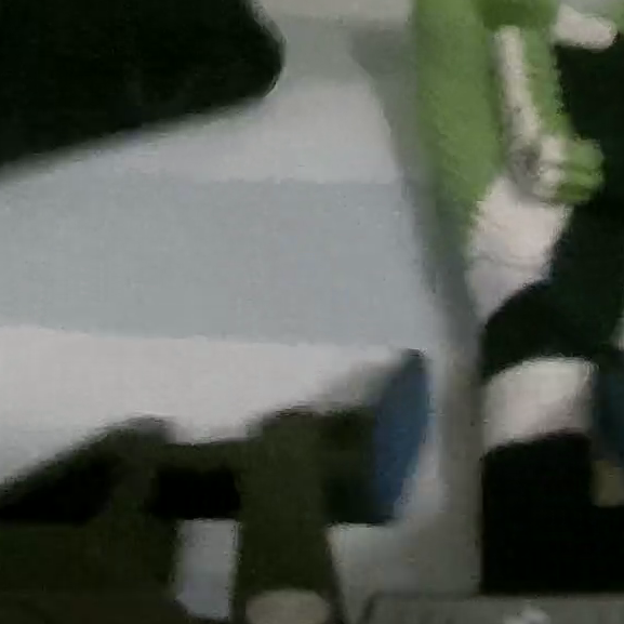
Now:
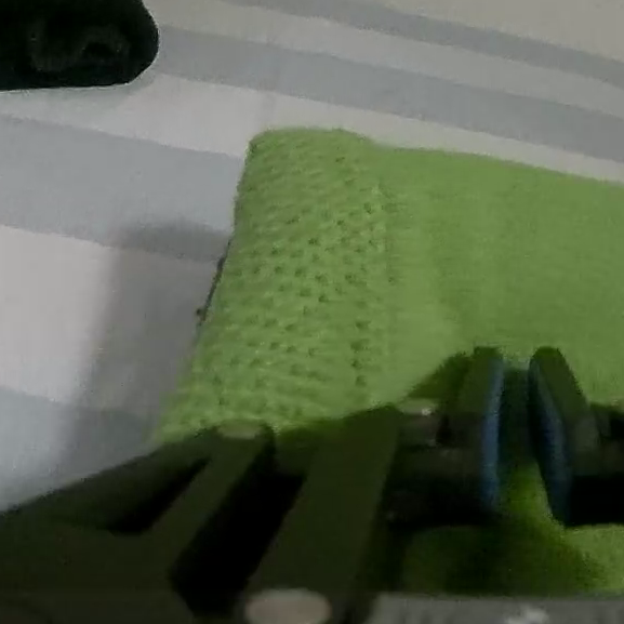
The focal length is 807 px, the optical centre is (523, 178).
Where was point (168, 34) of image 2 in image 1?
[293, 27]
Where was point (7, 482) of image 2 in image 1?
out of view
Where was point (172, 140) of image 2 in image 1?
[317, 173]
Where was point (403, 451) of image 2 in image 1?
on the gripper
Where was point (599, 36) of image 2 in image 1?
out of view
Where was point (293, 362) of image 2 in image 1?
out of view
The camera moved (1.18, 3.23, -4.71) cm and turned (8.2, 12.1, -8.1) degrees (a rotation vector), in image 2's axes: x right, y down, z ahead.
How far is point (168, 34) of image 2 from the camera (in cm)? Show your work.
Match in image 1: (293, 27)
Lens distortion: too large to triangulate
Depth by eye ~ 34.2 cm
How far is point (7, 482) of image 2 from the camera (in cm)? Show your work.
Match in image 1: out of view, so can't triangulate
Depth by eye ~ 12.7 cm
